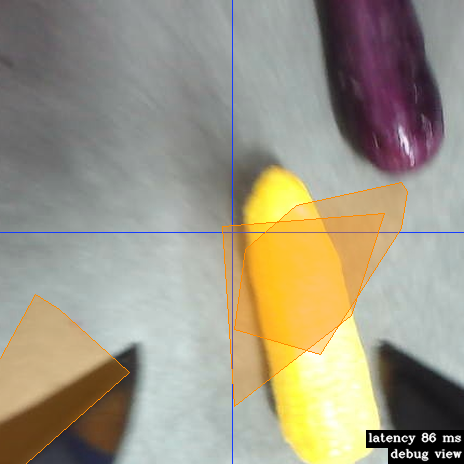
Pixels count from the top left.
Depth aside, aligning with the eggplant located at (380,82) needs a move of 5.4 centimetres to the right and 6.9 centimetres up.
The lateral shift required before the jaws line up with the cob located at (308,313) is 2.0 centimetres to the right.
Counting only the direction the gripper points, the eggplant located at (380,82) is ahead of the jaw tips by 12.0 centimetres.
